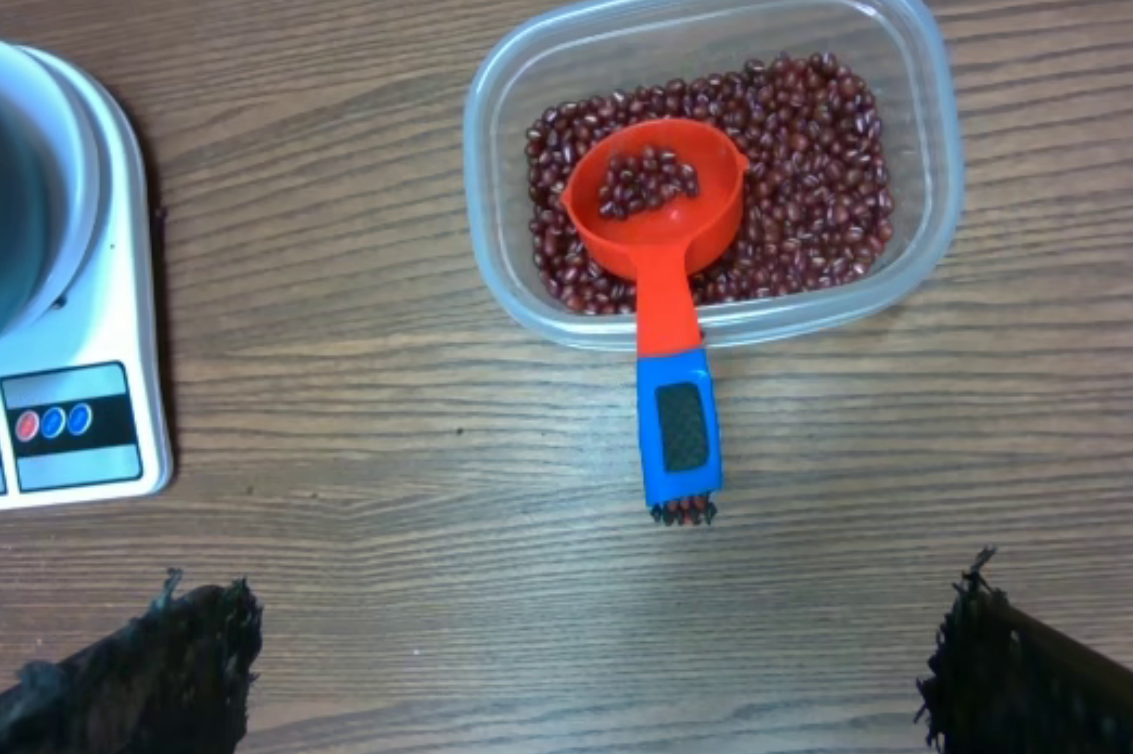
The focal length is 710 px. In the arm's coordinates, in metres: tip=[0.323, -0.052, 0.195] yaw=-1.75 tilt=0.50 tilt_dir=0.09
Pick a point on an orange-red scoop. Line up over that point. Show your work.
Orange-red scoop: pixel (655, 198)
Spot straight below the gripper: (658, 510)
Error right in the picture: about -0.007 m
Error up in the picture: about 0.110 m
Picture right, in the arm's axes = (cos(yaw), sin(yaw)) = (cos(-1.75), sin(-1.75)) = (-0.178, -0.984)
Picture up, in the arm's axes = (-sin(yaw), cos(yaw)) = (0.984, -0.178)
Move = error right * picture right + error up * picture up = -0.007 * (-0.178, -0.984) + 0.110 * (0.984, -0.178) = (0.109, -0.013) m
New position = tip + move = (0.323, -0.052) + (0.109, -0.013) = (0.432, -0.065) m
Length of the move = sqrt(0.109^2 + (-0.013)^2) = 0.110 m
Already lined up (within 0.02 m)? 0.110 >= 0.02, so no
